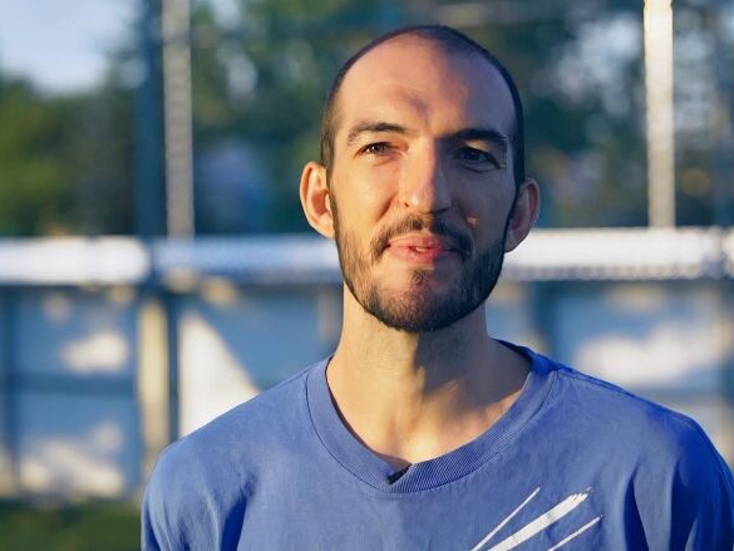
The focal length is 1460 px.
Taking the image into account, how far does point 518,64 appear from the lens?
15.1 m

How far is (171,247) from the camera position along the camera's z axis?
31.0ft

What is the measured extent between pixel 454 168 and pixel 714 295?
646 centimetres

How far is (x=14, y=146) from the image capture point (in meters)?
31.3

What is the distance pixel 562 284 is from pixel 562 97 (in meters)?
7.80

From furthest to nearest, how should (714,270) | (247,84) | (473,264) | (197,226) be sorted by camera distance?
(247,84) > (197,226) > (714,270) > (473,264)

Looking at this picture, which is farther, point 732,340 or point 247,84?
point 247,84

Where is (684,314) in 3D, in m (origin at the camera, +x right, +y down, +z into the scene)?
(1.82, 0.22, 8.43)

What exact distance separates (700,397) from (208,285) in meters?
3.14

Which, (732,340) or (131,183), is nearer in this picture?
(732,340)

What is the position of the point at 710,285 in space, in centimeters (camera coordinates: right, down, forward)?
(196, 6, 838)

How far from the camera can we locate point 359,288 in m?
2.22

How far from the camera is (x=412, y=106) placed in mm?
2187

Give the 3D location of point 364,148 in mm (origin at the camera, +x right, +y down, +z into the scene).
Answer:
(-4, -192, 2219)

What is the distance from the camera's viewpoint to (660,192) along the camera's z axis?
828 cm

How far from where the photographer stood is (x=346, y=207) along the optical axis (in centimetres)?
225

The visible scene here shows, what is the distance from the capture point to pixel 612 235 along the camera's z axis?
8.39 m

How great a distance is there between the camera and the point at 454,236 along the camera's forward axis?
213 cm

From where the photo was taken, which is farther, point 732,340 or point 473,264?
point 732,340

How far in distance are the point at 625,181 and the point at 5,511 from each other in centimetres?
466

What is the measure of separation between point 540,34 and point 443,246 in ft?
32.4

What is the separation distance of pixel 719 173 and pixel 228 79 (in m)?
11.5

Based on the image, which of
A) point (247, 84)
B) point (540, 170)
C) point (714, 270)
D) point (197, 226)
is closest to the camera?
point (714, 270)
